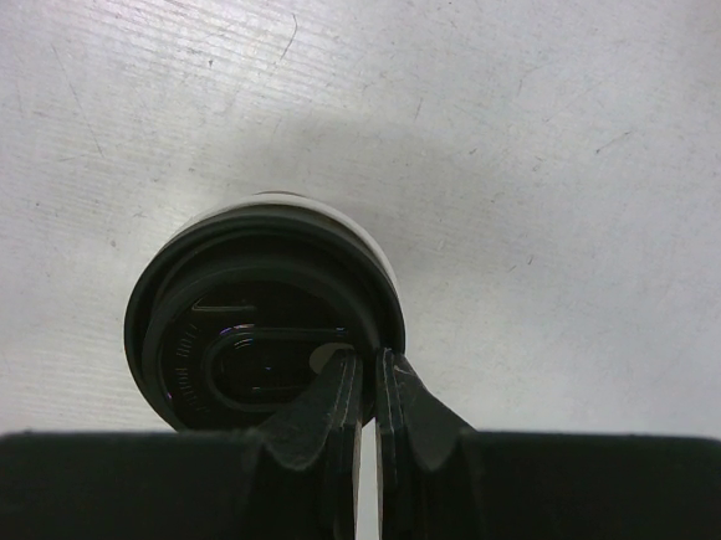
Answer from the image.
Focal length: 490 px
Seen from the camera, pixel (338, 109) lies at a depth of 9 in.
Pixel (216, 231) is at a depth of 6 in.
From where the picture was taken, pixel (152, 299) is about 6 in away.
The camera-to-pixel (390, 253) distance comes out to 10 in.
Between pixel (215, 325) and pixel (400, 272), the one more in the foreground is pixel (215, 325).
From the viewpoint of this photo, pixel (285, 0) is 9 in away.
